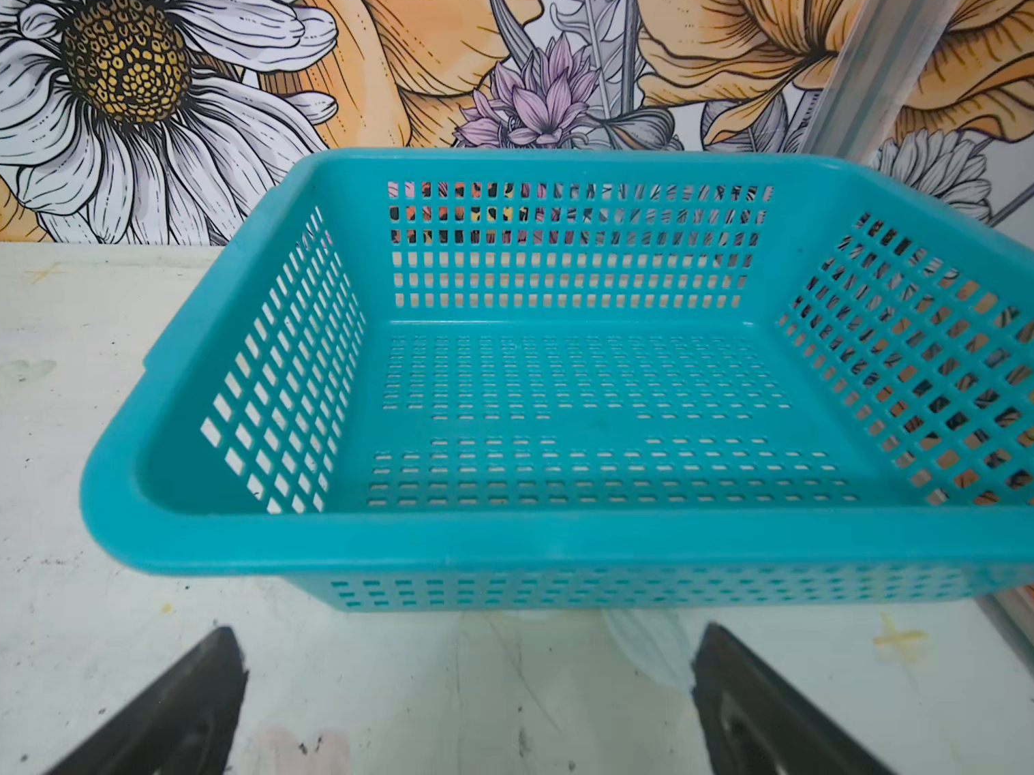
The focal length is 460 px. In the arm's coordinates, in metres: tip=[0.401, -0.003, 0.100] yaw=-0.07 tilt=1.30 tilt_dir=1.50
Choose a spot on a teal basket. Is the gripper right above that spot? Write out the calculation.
Teal basket: pixel (528, 378)
Going straight down, the gripper lands at: (460, 764)
Gap right in the picture ≈ 0.044 m
Gap up in the picture ≈ 0.188 m
Picture right, in the arm's axes = (cos(yaw), sin(yaw)) = (cos(-0.07), sin(-0.07)) = (0.998, -0.070)
Picture up, in the arm's axes = (-sin(yaw), cos(yaw)) = (0.070, 0.998)
Move = gap right * picture right + gap up * picture up = 0.044 * (0.998, -0.070) + 0.188 * (0.070, 0.998) = (0.057, 0.185) m
New position = tip + move = (0.401, -0.003) + (0.057, 0.185) = (0.458, 0.182) m
Length of the move = sqrt(0.057^2 + 0.185^2) = 0.194 m
Lined up (within 0.02 m)? 0.194 >= 0.02, so no
